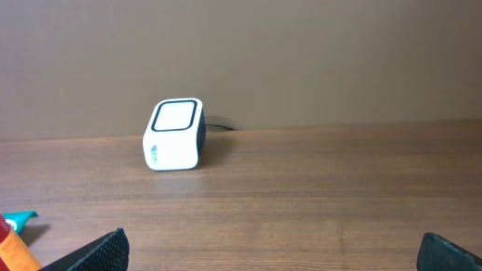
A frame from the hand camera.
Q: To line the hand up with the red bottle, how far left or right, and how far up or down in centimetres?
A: 17.5 left / 8.8 down
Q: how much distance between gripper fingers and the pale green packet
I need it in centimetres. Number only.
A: 43.2
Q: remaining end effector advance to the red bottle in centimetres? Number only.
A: 7.2
